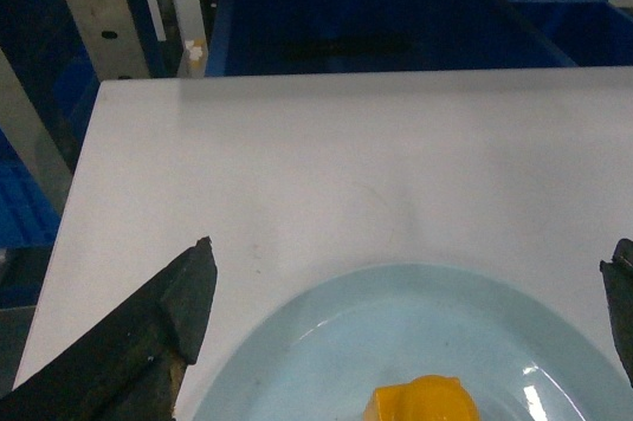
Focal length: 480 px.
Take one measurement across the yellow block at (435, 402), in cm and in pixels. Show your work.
Physical size ≈ 3.4 cm
Edges: (369, 402), (473, 402)
Size in pixels = 473 - 369 = 104 px
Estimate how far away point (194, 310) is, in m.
0.090
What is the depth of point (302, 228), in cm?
24.5
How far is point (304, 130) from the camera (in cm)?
29.3
